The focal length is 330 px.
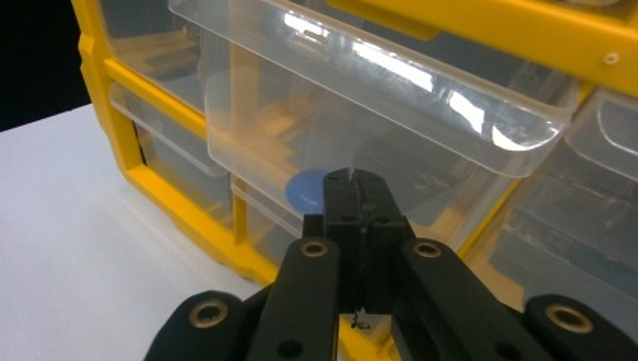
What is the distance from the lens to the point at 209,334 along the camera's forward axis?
0.172 feet

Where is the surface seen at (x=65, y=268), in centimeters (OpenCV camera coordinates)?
(-17.9, 6.3, 23.0)

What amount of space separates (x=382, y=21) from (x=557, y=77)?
46 mm

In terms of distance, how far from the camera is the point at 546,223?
0.102 meters

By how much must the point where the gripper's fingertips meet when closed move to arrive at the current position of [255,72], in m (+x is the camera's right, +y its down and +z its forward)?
(-0.038, -0.055, 0.036)

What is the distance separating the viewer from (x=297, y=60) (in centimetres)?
9.3

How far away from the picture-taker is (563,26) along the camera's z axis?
0.075m

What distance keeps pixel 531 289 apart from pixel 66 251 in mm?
290

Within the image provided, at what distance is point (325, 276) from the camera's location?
65mm

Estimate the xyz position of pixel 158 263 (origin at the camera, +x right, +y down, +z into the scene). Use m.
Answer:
(-0.120, 0.063, 0.245)

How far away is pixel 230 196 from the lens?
0.708 ft

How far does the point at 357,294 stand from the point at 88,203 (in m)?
0.278

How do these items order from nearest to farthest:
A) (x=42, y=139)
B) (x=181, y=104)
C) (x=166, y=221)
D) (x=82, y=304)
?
(x=181, y=104) < (x=82, y=304) < (x=166, y=221) < (x=42, y=139)

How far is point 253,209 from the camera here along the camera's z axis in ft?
0.689

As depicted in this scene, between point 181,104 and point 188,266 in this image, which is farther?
point 188,266

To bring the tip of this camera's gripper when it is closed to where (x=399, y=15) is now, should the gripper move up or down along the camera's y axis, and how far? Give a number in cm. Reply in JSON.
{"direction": "up", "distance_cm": 5.1}

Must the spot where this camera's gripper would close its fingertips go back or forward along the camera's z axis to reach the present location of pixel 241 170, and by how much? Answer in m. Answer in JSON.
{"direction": "forward", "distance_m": 0.059}

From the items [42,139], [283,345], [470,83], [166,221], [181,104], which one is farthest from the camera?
[42,139]

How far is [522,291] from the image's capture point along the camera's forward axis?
0.389ft

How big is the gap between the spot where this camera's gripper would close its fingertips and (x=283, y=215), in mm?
60

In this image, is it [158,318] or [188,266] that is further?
[188,266]

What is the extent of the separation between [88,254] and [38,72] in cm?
35.2

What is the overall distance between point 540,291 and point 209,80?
0.550 ft

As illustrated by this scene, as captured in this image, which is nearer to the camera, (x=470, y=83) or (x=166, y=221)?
(x=470, y=83)

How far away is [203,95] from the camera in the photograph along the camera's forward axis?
0.174m

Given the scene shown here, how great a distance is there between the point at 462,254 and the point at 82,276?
0.250 metres

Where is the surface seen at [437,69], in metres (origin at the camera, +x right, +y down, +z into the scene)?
(0.026, -0.025, 0.073)
